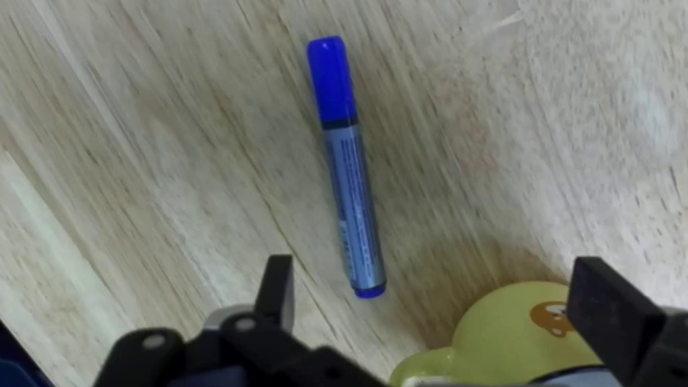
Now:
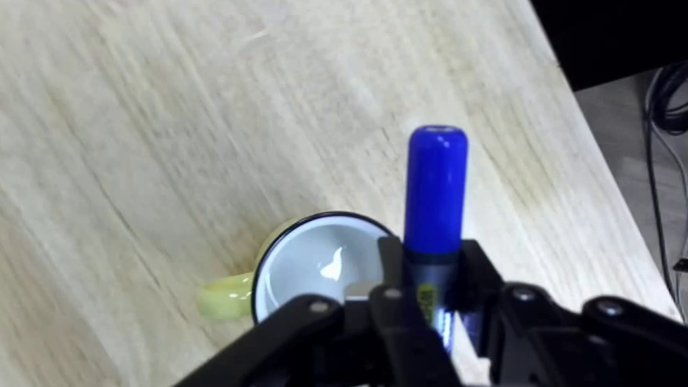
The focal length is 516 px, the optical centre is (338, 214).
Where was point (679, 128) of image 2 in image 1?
out of view
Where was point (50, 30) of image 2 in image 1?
[218, 15]
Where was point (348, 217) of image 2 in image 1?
hidden
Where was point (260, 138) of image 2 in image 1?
[484, 173]
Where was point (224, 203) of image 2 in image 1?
[423, 252]
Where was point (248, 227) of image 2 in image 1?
[451, 283]
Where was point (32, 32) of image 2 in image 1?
[196, 18]
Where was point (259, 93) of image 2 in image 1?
[493, 109]
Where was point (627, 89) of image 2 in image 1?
out of view
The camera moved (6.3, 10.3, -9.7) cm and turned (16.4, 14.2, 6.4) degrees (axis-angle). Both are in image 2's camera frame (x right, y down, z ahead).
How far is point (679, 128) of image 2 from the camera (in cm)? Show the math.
Same point in image 1: out of view, so can't triangulate
Depth ≈ 131.7 cm
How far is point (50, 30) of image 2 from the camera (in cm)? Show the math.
Same point in image 1: (218, 15)
Lens distortion: small
Corrected for the turn = (218, 15) rotated by (-16.4, -14.2, -6.4) degrees = (70, 183)
Disparity in y = 183 - 30 = 153 px
Pixels from centre = 183 - 214 = -31 px
Depth = (focal length · move down - pixels from centre · move ahead) / disparity = (516 · 10.3 - (-31) · (-9.7)) / 153 = (5314.8 - 300.7) / 153 = 5014.1 / 153 = 32.8 cm
